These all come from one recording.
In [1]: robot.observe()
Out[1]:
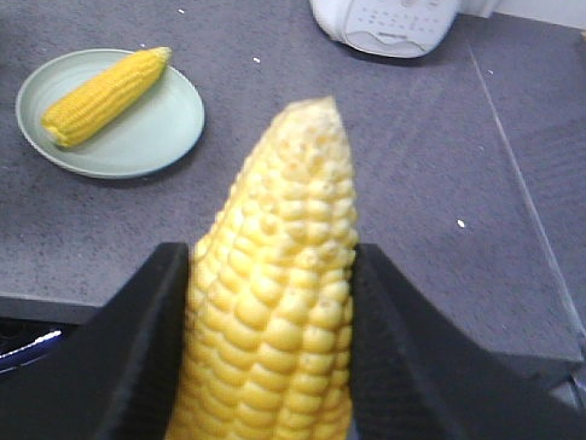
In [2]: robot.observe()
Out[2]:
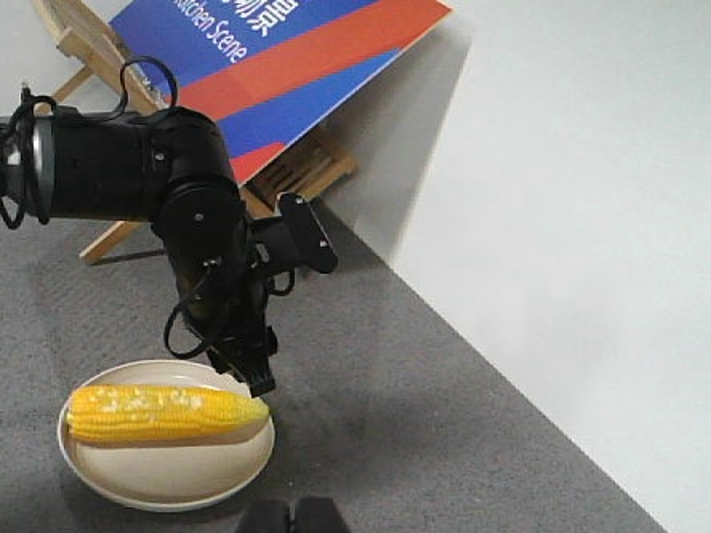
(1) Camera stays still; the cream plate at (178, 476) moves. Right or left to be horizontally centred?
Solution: Right
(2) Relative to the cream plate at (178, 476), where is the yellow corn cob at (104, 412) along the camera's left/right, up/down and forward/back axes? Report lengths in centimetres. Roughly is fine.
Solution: Left 6 cm, up 6 cm, back 0 cm
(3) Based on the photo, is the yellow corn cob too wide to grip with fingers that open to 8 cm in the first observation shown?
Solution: No
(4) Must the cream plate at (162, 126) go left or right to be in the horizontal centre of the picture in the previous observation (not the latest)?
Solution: Right
